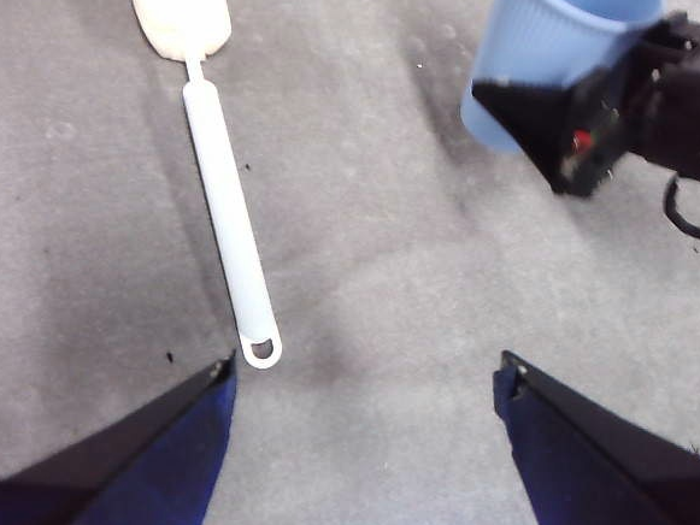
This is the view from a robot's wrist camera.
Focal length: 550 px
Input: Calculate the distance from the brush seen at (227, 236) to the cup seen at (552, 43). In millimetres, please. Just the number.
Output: 189
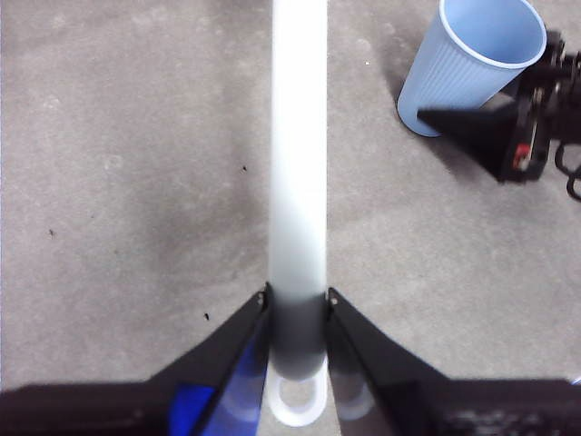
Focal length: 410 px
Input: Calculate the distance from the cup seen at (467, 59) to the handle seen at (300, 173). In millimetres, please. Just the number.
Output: 227
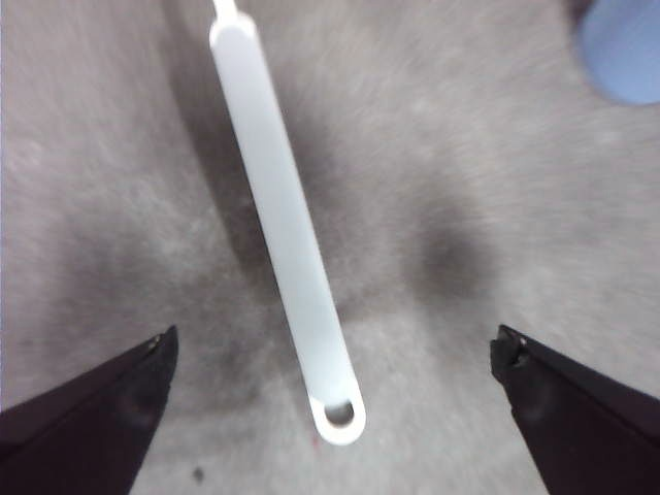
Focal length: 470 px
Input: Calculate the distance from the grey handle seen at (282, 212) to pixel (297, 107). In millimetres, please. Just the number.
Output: 54
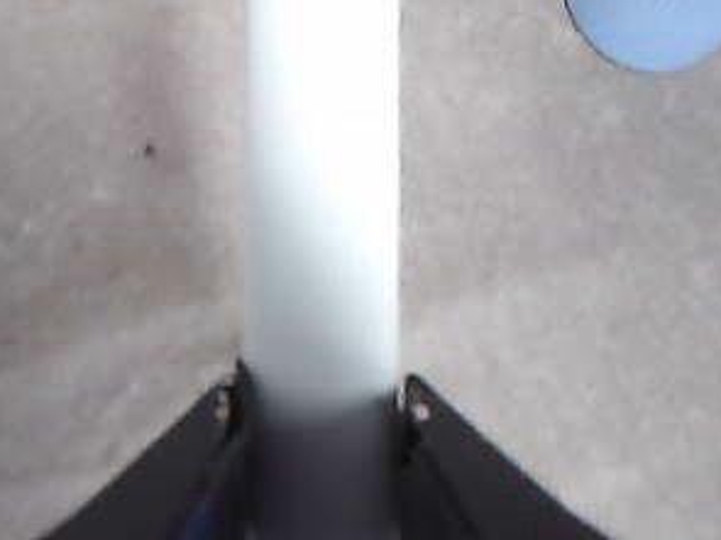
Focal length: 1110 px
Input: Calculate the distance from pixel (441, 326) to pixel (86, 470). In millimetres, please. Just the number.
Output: 108
